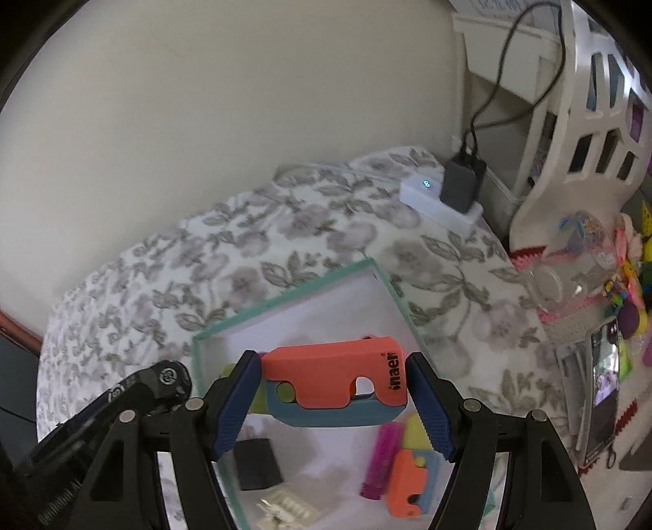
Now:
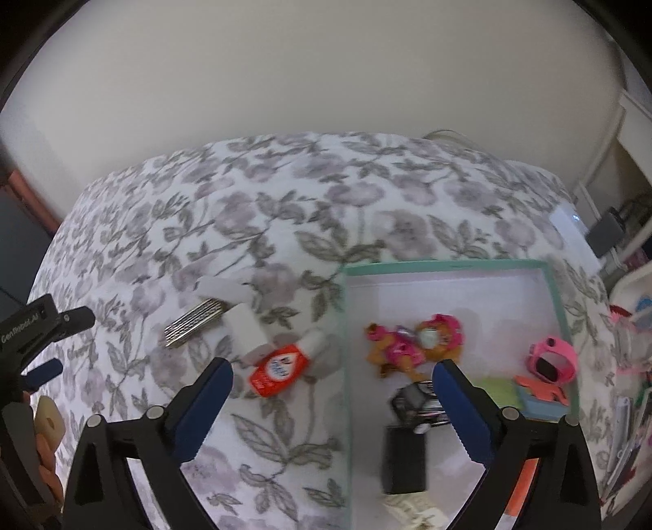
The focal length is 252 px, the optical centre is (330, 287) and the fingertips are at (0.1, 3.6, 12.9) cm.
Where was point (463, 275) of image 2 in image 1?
[287, 307]
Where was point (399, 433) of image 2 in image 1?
[242, 443]
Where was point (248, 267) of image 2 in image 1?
[155, 350]
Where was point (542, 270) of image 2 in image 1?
[373, 267]
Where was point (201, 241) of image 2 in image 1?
[128, 340]
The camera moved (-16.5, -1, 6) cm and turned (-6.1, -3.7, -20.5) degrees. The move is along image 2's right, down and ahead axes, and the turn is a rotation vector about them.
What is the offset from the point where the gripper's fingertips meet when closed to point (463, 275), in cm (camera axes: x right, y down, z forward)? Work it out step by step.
Match in image 1: (287, 307)
Lens distortion: too large to triangulate
Estimated depth ≈ 22.7 cm
Right of the camera ≈ 13.3 cm
Down from the camera ≈ -1.2 cm
From the fingertips = (right, down, depth) - fingertips = (13.3, -1.2, 22.7) - (0.1, 3.6, 12.9) = (13.2, -4.8, 9.8) cm
Between the fingers? no
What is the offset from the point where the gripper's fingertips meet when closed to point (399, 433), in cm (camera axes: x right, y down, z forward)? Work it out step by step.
Match in image 1: (242, 443)
Lens distortion: too large to triangulate
Estimated depth ≈ 14.4 cm
Right of the camera ≈ 4.6 cm
Down from the camera ≈ 9.8 cm
From the fingertips = (right, down, depth) - fingertips = (4.6, 9.8, 14.4) - (0.1, 3.6, 12.9) = (4.5, 6.2, 1.5) cm
Between the fingers? no
